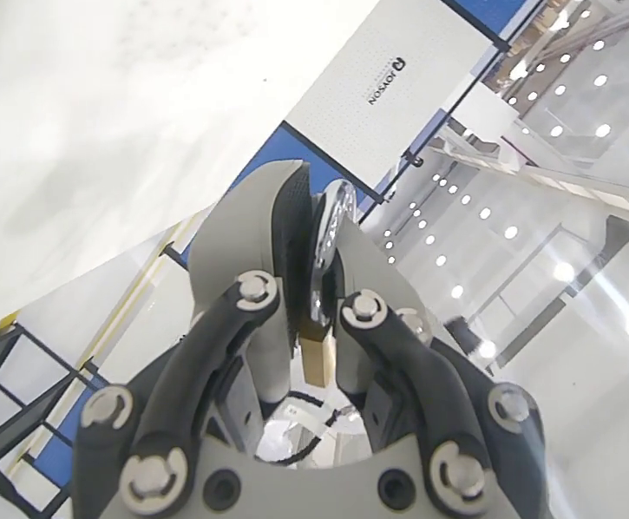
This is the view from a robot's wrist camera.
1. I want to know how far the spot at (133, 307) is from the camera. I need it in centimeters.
The spot at (133, 307) sits about 424.2 cm away.
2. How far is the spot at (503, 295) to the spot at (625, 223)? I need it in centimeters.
Roughly 250.2 cm.
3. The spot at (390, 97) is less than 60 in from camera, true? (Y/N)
N
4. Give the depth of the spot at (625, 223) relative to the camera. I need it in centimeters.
It's 718.2 cm away.
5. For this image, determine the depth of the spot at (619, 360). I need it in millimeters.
About 6621 mm.
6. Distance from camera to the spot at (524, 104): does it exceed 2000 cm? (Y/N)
N
